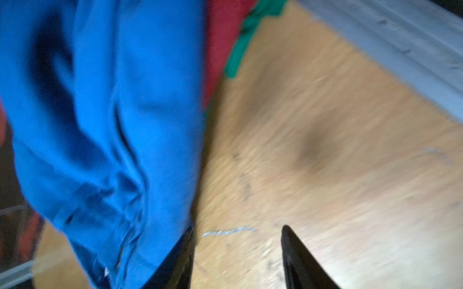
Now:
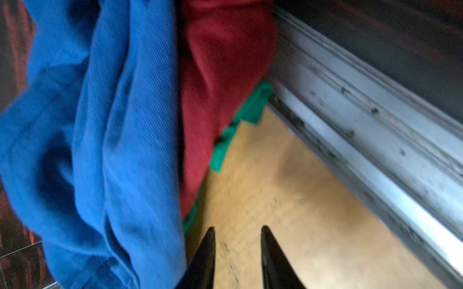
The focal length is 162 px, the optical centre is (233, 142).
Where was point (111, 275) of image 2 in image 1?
[103, 206]
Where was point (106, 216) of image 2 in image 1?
[115, 104]
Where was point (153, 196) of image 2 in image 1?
[178, 61]
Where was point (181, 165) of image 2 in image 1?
[206, 40]
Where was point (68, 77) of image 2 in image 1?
out of view
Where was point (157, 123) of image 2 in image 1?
out of view
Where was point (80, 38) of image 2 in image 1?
out of view
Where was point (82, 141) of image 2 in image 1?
[91, 17]
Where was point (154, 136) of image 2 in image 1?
out of view
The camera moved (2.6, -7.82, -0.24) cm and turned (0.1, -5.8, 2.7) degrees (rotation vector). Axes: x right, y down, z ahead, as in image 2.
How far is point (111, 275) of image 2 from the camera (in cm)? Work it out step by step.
Match in image 1: (103, 206)
Lens distortion: small, but non-square pixels can throw off triangulation
Estimated depth ~ 19.5 cm
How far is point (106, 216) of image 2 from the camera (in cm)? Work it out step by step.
Match in image 1: (115, 104)
Lens distortion: small
Without the rotation = (115, 104) rotated by (-0.1, 5.8, -2.7) degrees = (137, 112)
Shift in y = 112 - 216 = -104 px
Pixels from centre = 112 - 142 = -30 px
Depth = (focal length * move down - pixels from centre * move ahead) / shift = (162 * (-7.82) - (-30) * (-0.24)) / (-104) = (-1266.84 - 7.2) / (-104) = -1274.04 / (-104) = 12.3 cm
